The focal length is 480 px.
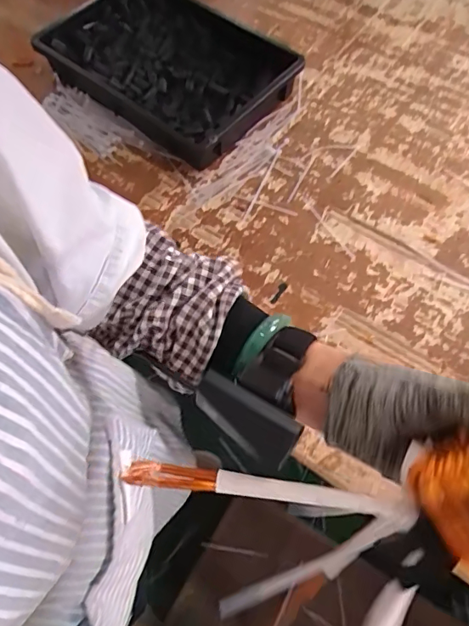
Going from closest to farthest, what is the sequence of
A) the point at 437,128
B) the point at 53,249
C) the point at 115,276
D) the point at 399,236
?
the point at 53,249
the point at 115,276
the point at 399,236
the point at 437,128

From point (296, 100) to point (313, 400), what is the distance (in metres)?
0.607

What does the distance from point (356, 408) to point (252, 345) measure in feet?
0.257

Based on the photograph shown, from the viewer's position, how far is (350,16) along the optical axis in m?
0.881

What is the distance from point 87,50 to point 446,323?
2.283 feet

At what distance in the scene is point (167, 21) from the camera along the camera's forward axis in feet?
2.658

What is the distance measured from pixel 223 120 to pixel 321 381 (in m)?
0.545

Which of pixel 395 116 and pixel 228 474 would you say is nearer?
pixel 228 474

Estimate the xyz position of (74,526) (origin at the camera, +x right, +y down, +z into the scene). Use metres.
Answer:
(-0.097, 0.128, 0.291)

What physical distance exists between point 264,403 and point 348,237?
0.413m

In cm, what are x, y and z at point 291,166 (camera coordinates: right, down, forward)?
(8.6, -22.0, 71.0)

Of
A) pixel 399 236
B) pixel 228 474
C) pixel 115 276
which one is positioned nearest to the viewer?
pixel 228 474

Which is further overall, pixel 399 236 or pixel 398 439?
pixel 399 236

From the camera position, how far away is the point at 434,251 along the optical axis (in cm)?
63.3

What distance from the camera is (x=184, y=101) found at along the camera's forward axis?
75.8cm

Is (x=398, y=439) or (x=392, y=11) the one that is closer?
(x=398, y=439)

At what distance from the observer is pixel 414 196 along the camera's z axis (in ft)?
2.215

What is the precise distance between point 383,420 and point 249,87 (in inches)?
25.25

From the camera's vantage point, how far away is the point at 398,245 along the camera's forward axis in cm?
64.2

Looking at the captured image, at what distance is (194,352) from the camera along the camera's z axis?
329mm

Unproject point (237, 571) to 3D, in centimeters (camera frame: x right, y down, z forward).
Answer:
(0.6, 51.6, 96.8)

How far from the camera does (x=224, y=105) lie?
0.751 m

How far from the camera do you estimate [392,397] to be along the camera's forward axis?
283 mm
